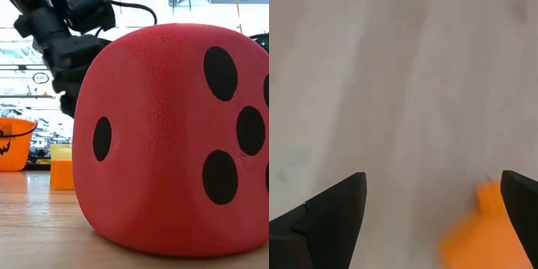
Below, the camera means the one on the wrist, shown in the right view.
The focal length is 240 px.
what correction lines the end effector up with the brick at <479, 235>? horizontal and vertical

right 4.2 centimetres; down 7.8 centimetres

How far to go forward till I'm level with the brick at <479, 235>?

roughly 5.0 centimetres

